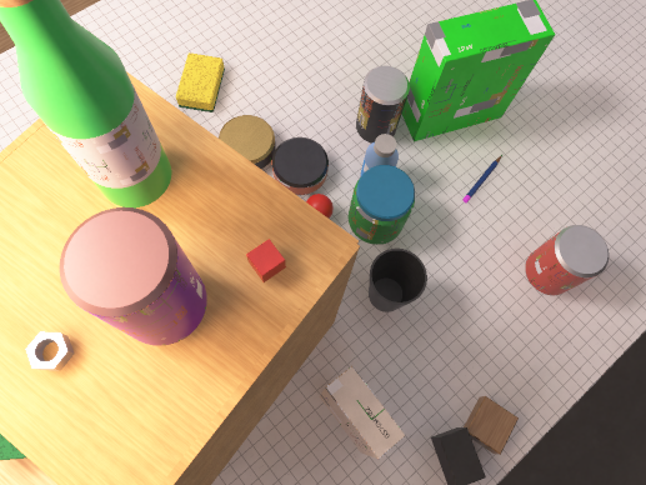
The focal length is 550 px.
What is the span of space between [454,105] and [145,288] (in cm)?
62.0

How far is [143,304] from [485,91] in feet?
2.120

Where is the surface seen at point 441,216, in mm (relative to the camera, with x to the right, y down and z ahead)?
(183, -40, 848)

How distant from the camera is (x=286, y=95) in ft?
2.966

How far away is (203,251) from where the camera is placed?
0.451 m

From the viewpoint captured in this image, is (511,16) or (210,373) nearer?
(210,373)

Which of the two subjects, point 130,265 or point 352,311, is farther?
point 352,311

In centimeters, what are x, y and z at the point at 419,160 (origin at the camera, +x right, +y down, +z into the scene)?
(15.4, -13.1, 87.7)

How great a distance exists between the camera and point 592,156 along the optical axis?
2.932 feet

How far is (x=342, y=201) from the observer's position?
849 millimetres

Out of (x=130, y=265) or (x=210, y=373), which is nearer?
(x=130, y=265)

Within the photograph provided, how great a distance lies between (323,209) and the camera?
2.624 ft

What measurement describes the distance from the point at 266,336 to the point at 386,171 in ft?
1.253

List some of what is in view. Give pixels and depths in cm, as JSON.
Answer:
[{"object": "box", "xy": [474, 68], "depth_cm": 72.7}, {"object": "can", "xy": [567, 260], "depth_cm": 71.7}, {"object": "block", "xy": [490, 425], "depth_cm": 72.6}]

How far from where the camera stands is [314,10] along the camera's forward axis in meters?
0.962

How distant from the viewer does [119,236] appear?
32.5 cm

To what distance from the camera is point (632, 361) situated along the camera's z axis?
134.1 cm

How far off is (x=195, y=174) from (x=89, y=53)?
0.169 meters
